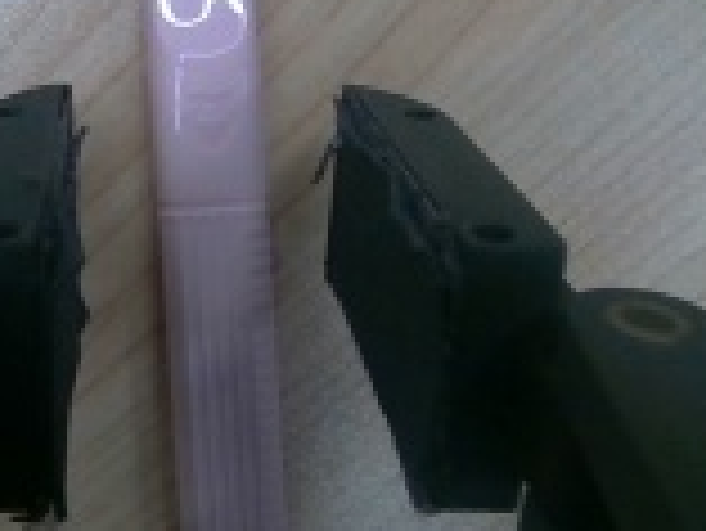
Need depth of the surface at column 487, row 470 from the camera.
0.085 meters.

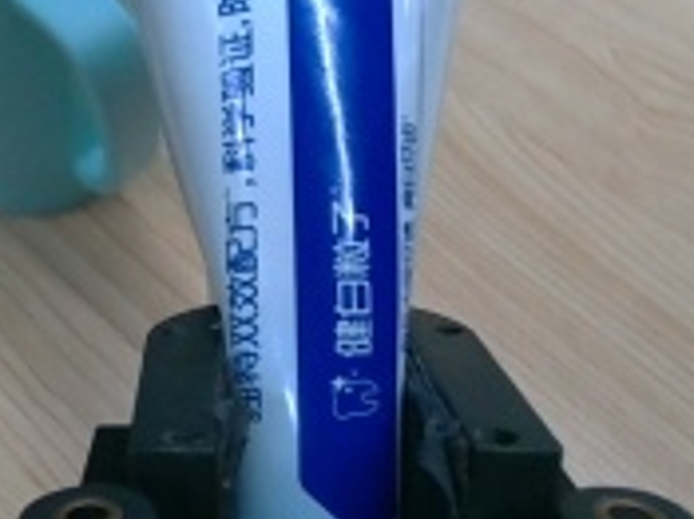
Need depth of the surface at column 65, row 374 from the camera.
0.237 meters.

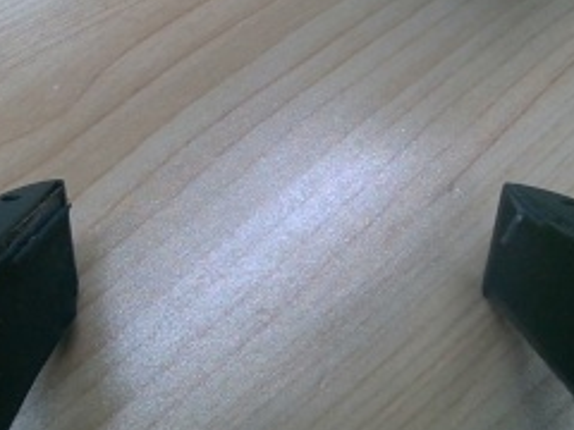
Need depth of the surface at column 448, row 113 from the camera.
0.126 meters.

